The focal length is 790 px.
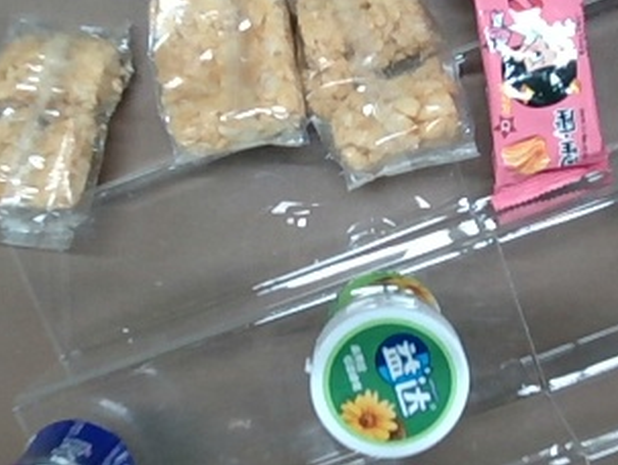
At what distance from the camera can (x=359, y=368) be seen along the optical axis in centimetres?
26.5

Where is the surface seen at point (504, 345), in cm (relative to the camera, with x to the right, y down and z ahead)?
(11.0, 6.3, 42.9)

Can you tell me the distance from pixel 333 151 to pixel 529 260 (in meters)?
0.127

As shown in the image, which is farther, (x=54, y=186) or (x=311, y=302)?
(x=311, y=302)

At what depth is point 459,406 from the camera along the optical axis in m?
0.264

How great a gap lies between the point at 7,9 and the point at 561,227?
0.315 metres

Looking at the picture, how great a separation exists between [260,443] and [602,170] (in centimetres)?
23.8

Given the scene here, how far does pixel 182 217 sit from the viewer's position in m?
0.437

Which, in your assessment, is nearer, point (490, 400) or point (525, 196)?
point (525, 196)

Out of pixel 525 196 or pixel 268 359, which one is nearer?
pixel 525 196

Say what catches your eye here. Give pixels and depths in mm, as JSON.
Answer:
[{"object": "green gum", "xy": [390, 368], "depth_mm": 264}]

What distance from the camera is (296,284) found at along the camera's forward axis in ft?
1.427

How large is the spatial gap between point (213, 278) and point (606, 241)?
0.217 metres

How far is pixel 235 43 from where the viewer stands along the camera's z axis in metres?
0.396

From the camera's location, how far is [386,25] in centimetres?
38.6

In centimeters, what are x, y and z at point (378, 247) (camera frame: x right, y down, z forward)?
(3.8, 0.9, 42.8)

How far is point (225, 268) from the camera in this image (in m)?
0.437

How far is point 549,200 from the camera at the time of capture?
0.365m
